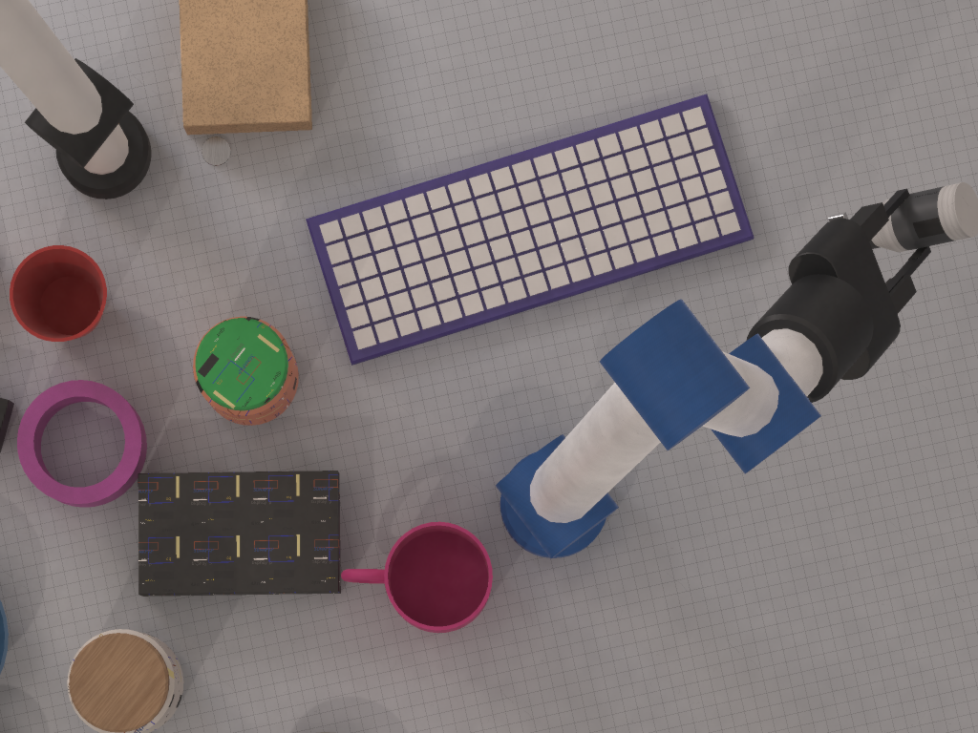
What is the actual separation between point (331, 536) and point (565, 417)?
0.225 metres

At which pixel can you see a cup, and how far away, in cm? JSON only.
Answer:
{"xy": [58, 293], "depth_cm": 286.1}

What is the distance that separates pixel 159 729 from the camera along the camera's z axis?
2.828 m

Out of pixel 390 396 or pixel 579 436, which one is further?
pixel 390 396

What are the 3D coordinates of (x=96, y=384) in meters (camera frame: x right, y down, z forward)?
(-0.326, 0.015, 2.809)

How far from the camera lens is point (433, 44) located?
2889 millimetres

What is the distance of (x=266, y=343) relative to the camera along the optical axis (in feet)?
8.990

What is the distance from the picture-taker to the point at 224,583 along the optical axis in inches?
110.33

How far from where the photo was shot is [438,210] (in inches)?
112.62

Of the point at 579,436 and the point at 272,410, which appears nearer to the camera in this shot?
the point at 579,436

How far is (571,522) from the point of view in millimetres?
2702

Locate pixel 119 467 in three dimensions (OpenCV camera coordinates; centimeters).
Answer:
(-30.7, 8.4, 280.3)

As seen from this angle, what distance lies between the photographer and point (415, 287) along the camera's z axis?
2.854m

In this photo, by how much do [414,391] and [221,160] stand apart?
25.7cm

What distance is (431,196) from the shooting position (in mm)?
2859

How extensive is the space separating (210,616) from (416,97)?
47.5cm

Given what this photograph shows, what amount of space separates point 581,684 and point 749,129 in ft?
1.623
